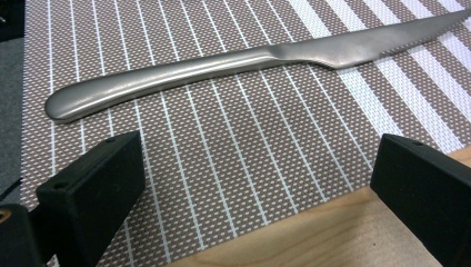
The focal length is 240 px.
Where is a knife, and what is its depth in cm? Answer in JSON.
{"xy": [343, 50], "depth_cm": 12.7}
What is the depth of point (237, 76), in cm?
12.3
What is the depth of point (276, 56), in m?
0.12
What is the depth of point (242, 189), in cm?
9.9
